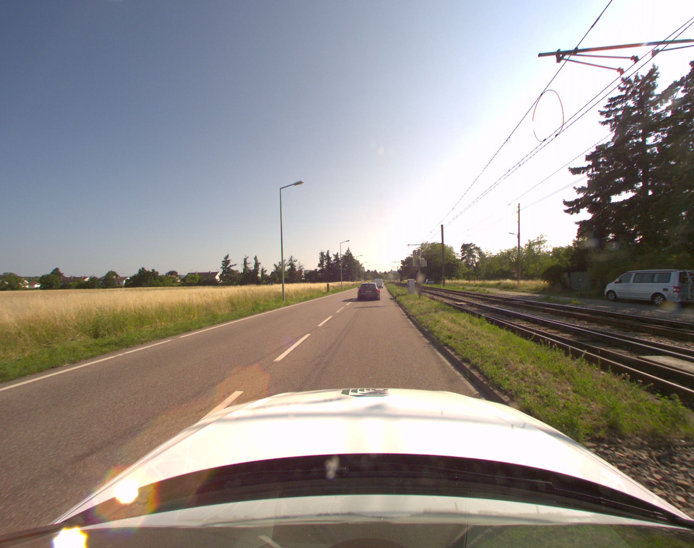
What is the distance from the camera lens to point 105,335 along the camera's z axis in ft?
26.5

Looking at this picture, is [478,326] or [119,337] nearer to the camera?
[478,326]

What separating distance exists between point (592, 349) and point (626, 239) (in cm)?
2941

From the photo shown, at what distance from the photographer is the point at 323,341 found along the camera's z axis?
7.54m

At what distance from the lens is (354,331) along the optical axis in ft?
29.1

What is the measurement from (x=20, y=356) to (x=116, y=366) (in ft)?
7.05

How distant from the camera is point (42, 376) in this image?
16.9 feet

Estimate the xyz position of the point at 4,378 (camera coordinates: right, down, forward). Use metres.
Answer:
(-5.59, 1.70, 4.93)

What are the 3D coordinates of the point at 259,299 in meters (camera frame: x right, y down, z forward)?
(-5.78, 1.68, 19.36)

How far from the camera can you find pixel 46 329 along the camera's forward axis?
7.02m

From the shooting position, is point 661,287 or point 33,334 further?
point 661,287

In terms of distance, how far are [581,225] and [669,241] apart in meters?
8.45

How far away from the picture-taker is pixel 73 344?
278 inches

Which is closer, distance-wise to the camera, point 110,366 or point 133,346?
point 110,366

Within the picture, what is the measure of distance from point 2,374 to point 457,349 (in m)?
7.97

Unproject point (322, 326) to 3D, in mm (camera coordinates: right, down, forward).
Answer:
(-851, 1842, 10163)

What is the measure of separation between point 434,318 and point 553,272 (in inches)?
1066

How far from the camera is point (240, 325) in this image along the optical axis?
1082 centimetres

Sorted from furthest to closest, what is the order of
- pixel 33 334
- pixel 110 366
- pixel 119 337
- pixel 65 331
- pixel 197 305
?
pixel 197 305
pixel 119 337
pixel 65 331
pixel 33 334
pixel 110 366

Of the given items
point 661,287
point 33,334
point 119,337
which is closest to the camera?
point 33,334

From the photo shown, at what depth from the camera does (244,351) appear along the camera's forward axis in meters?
6.47

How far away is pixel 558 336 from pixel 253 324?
9.90 meters

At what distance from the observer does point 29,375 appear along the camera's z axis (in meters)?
5.14
